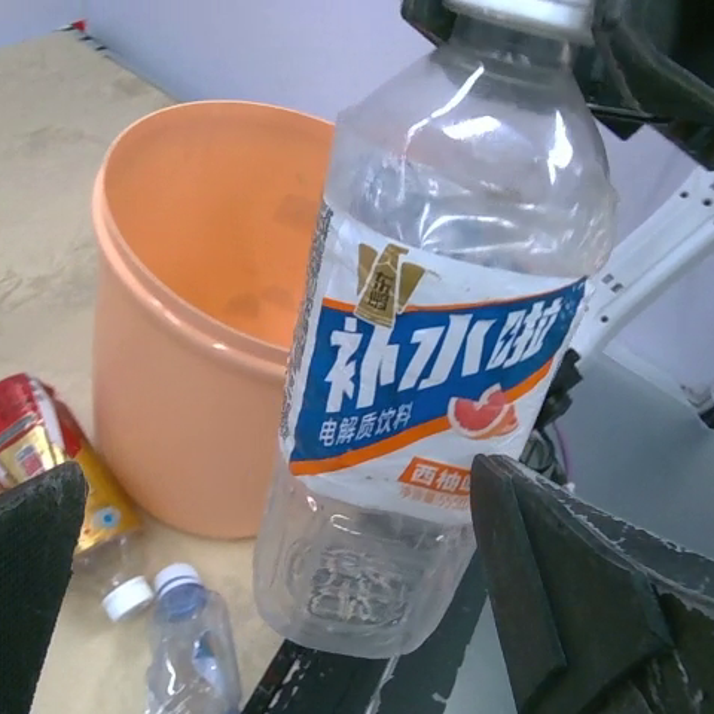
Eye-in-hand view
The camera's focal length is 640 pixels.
<question>In which horizontal direction in the image should the gripper be moved to line up with the bottle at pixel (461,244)?
Options: right | left</question>
<answer>right</answer>
<question>When the white cap at pixel (128,595) is moved to the bottle, does it go right or left in the photo?
Options: left | right</question>
<answer>right</answer>
<question>After the gripper moves 8 inches in its pointing direction, are the fingertips beyond the point level with the white cap at pixel (128,595)?
Options: Yes | No</question>
<answer>Yes</answer>
<question>In the image, going from the bottle to the white cap at pixel (128,595), is the direction up or down?
Options: down | up</question>
<answer>down</answer>
<question>Tell me whether the white cap at pixel (128,595) has to head closer to the camera or farther from the camera to reach the bottle.
Options: closer | farther</question>
<answer>closer</answer>
